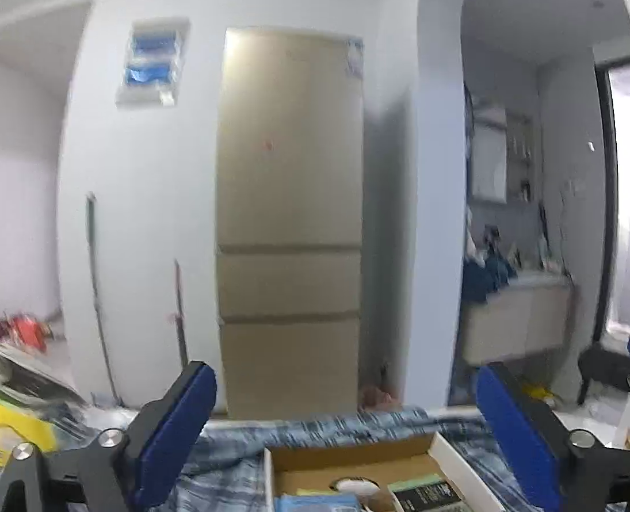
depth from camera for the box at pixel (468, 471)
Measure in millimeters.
347 millimeters.
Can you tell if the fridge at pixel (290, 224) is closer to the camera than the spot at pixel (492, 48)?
Yep.
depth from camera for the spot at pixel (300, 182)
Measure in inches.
48.2 inches.
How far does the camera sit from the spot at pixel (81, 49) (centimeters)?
140.1 centimeters.
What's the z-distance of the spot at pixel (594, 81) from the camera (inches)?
57.7 inches.
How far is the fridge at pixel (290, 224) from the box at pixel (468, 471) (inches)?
39.4 inches.
